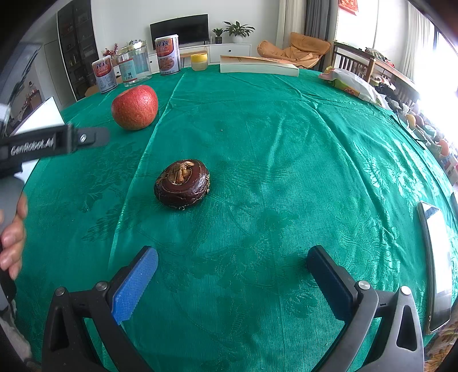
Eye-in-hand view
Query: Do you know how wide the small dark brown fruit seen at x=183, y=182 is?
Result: about 0.044m
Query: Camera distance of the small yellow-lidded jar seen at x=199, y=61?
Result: about 0.366m
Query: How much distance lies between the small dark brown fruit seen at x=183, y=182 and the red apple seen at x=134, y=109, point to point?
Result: about 0.137m
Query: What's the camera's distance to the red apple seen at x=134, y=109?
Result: about 0.173m
